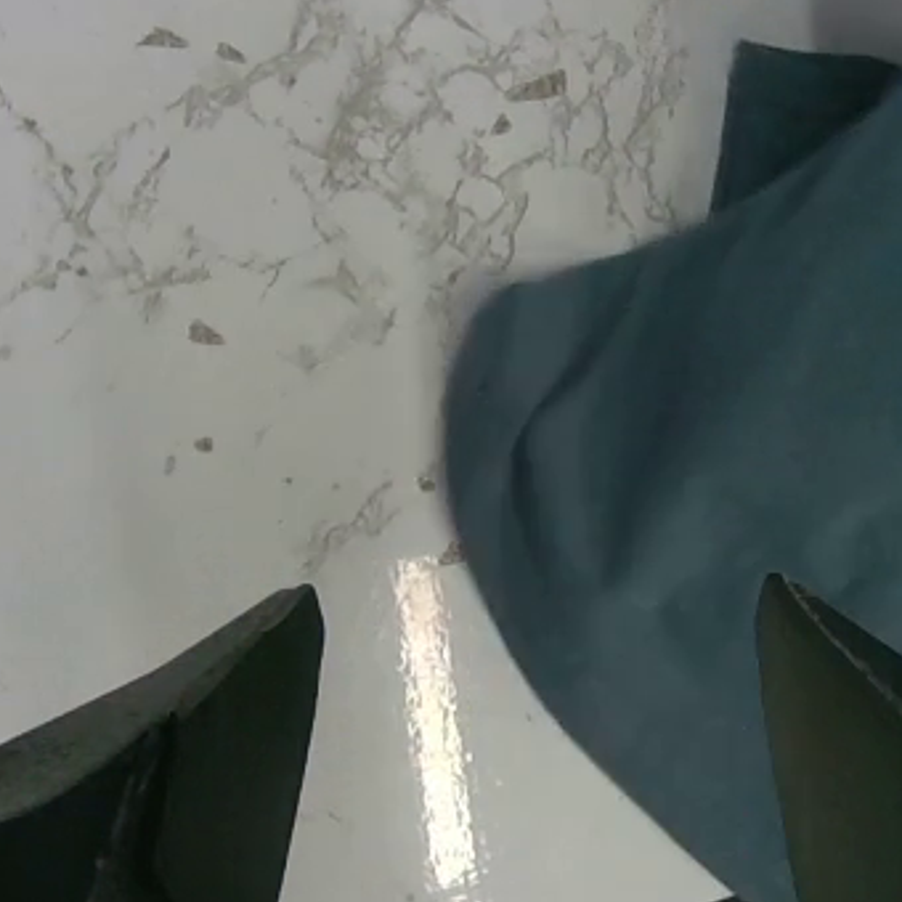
### How far does the cloth at (839, 391) sit from the gripper fingertips?
[A] 4.2 inches
[B] 8.4 inches
[B] 8.4 inches

